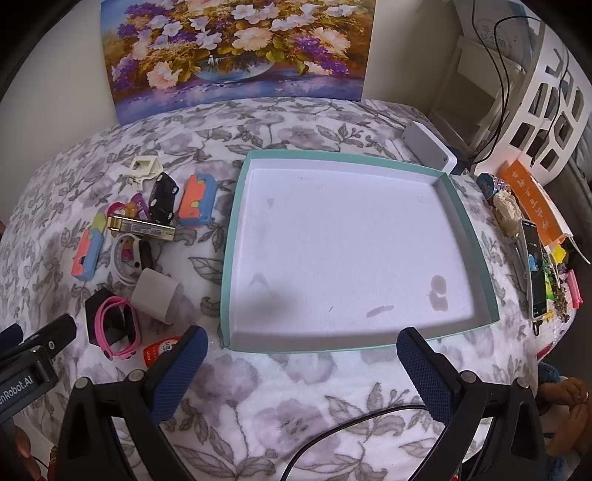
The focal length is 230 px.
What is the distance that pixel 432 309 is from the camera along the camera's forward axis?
0.213 meters

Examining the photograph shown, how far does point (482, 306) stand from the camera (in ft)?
0.684

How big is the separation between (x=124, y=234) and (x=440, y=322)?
35.1 cm

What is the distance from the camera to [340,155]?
268mm

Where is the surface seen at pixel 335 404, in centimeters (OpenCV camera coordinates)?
(3.1, 12.7, 17.0)

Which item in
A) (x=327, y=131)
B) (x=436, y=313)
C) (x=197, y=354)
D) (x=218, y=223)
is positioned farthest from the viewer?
(x=327, y=131)

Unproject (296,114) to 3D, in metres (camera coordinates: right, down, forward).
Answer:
(-0.006, -0.269, 0.355)

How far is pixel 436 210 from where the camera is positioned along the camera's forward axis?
0.277m

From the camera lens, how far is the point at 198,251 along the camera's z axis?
22.7 centimetres

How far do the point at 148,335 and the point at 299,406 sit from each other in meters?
0.160

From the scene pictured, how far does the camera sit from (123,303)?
17.4 centimetres

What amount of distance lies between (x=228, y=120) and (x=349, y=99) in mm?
273

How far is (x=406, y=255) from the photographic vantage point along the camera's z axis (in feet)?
0.784

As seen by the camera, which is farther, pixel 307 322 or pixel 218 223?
pixel 218 223

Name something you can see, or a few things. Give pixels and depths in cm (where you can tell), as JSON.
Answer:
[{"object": "teal-edged tray", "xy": [229, 259], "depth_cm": 19.6}, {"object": "floral painting", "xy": [237, 48]}]

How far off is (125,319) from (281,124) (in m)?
0.366

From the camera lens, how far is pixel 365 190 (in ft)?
0.913

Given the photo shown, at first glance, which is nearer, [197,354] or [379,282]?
[197,354]
